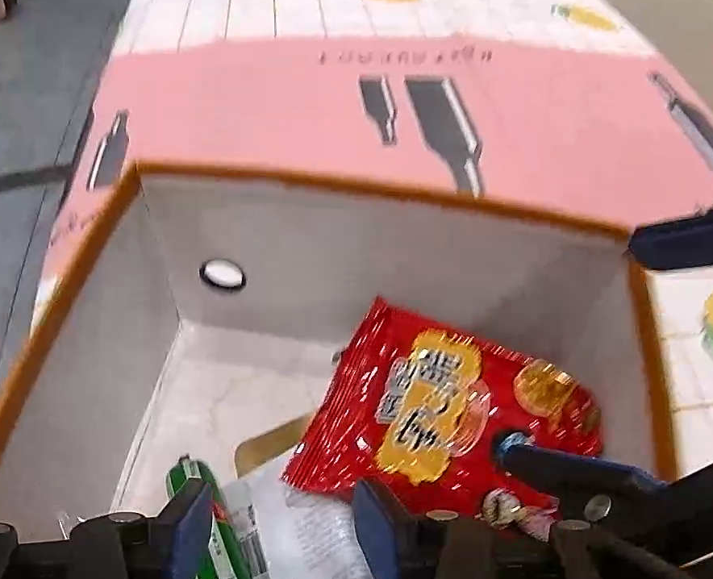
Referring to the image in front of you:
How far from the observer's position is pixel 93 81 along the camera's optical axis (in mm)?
1224

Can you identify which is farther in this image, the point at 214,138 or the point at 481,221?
the point at 214,138

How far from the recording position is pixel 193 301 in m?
0.301

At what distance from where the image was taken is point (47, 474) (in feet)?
0.617

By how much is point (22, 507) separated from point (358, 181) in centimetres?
17.2

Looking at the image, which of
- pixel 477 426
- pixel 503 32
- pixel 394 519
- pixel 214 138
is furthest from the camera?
pixel 503 32

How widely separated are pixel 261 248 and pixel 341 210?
0.045 meters

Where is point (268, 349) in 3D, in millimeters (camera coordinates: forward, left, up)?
(309, 46, -31)

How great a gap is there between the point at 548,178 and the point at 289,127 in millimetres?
195

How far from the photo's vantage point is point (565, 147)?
446 mm

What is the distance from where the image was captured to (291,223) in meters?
0.251

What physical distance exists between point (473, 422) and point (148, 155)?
315 mm

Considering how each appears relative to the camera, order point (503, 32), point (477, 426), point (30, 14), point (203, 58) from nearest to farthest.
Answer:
point (477, 426), point (203, 58), point (503, 32), point (30, 14)

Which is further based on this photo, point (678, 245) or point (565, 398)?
point (565, 398)

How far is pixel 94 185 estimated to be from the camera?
0.398 m

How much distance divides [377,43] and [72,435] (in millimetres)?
458

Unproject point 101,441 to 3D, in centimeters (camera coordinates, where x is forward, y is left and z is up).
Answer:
(23.2, 10.7, -6.3)

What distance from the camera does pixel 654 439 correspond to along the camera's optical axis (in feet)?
0.583

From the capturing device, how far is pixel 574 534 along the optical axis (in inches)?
3.50

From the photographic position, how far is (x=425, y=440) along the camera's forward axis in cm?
22.0

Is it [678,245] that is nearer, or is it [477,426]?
[678,245]

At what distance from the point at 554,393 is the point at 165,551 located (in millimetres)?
179

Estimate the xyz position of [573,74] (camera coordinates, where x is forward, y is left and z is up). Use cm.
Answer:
(52.6, -21.0, 20.7)
